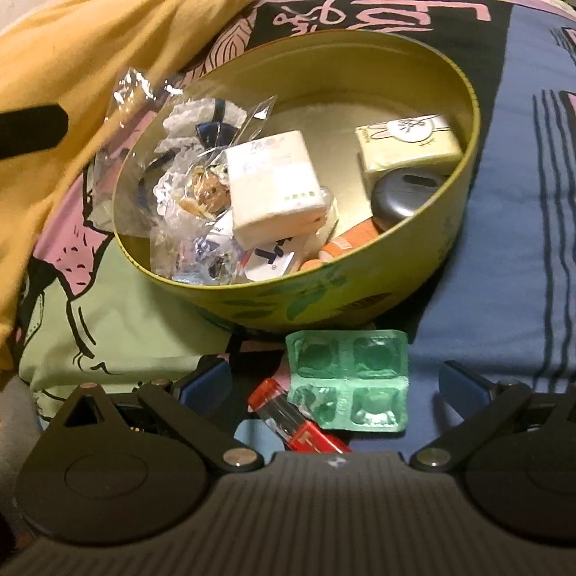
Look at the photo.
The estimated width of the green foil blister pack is 6.9 centimetres.
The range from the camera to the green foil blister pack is 18.6 centimetres.
